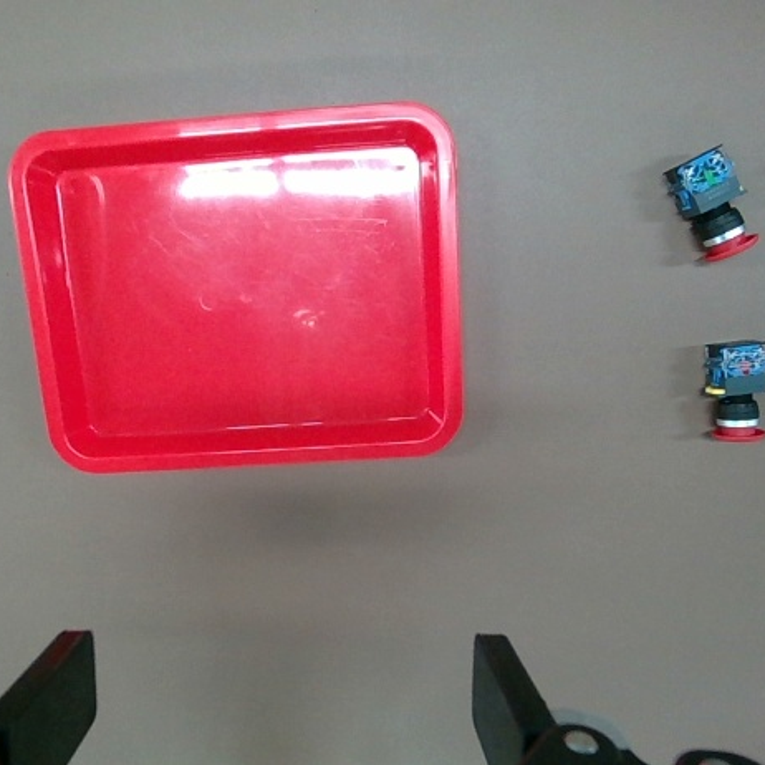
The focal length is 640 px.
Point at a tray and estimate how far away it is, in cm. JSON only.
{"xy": [242, 277], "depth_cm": 51.3}
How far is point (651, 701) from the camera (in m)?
0.579
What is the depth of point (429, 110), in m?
0.460
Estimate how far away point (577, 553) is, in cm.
55.3
